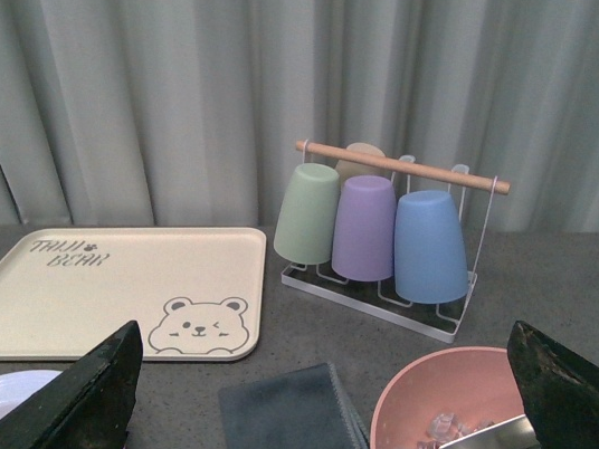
Q1. Could you estimate how far the spot at pixel x=346, y=111 is from the camera? A rough figure will do.
A1. ~69 centimeters

Q2. Could you estimate how far the spot at pixel x=0, y=161 is from the camera? A rough figure will do.
A2. ~66 centimeters

Q3. Could you estimate how far the spot at pixel x=487, y=70 is from the camera? A rough figure will do.
A3. ~65 centimeters

Q4. Could you estimate how far the spot at pixel x=392, y=441 is from the camera? A rough figure will do.
A4. ~34 centimeters

Q5. Could you estimate how far the spot at pixel x=511, y=8 is from the camera? A rough figure will do.
A5. ~61 centimeters

Q6. Could you estimate how far the spot at pixel x=567, y=59 is from the camera? A rough figure will do.
A6. ~61 centimeters

Q7. What distance is the spot at pixel x=277, y=190 from the camera at? A rough figure will do.
A7. ~73 centimeters

